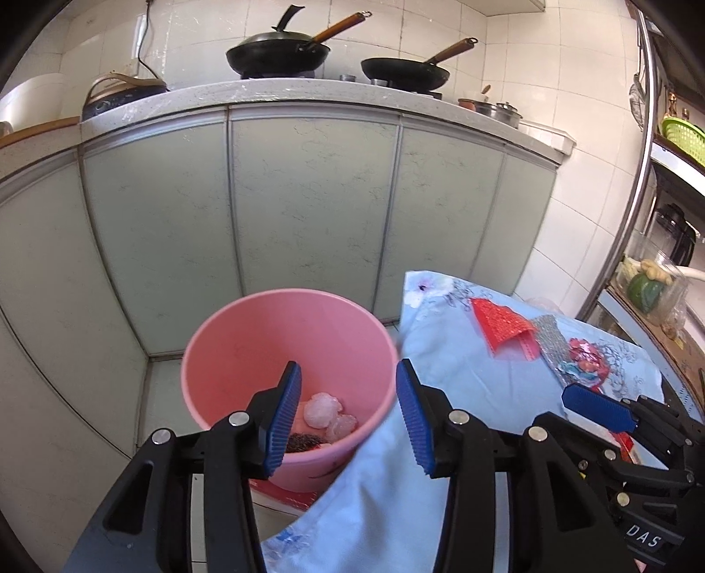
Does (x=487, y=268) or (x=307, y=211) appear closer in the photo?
(x=307, y=211)

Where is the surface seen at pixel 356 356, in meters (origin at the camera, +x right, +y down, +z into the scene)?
(0.007, 0.075, 0.350)

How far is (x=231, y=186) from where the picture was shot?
0.52 m

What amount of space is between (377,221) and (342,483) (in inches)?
25.02

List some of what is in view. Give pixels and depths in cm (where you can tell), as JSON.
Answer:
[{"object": "metal shelf rack", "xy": [635, 185]}, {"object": "steel scourer", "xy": [304, 441], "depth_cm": 35.3}, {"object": "red box", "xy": [282, 492], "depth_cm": 32.8}, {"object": "pink bucket", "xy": [229, 348], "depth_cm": 31.9}]

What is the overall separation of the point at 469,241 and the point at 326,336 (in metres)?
0.70

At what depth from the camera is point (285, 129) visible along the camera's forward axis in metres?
0.48

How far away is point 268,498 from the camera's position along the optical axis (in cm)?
32.8

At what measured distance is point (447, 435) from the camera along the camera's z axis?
0.07 metres

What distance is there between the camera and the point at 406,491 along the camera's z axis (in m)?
0.17

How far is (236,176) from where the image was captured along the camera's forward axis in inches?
20.11

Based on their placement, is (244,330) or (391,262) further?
(391,262)

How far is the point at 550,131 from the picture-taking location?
0.67 metres

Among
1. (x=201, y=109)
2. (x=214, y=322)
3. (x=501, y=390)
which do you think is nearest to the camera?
(x=501, y=390)

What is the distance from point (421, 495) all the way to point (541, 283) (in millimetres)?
1176

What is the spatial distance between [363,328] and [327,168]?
422 millimetres

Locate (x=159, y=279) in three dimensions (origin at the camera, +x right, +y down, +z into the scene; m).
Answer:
(-0.497, -0.051, 0.577)

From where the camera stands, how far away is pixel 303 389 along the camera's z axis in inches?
16.70
